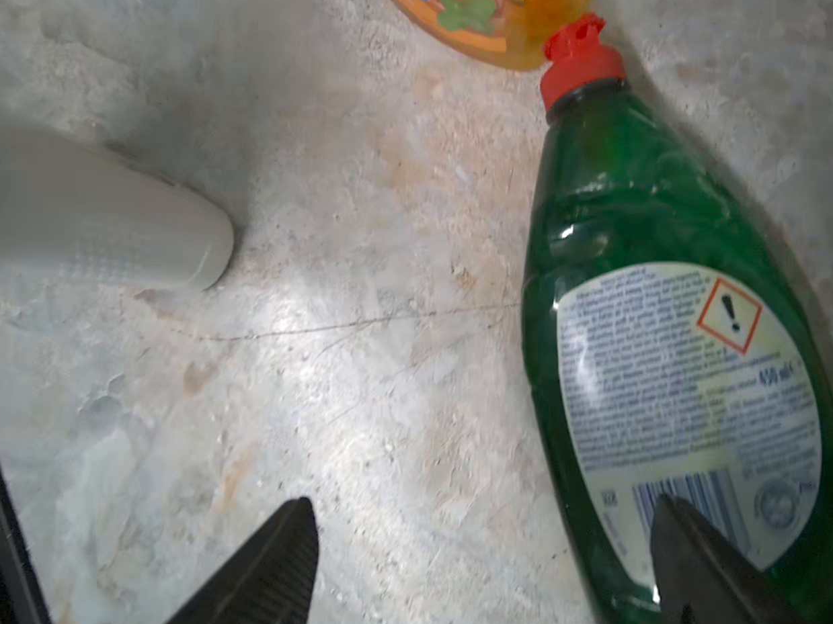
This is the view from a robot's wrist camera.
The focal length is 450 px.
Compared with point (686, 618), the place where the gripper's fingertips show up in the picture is higher.
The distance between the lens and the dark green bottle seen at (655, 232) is 5.5 in.
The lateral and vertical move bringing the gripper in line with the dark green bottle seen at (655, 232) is 2.1 in to the right and 1.4 in up.
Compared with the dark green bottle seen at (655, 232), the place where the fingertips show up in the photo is lower.
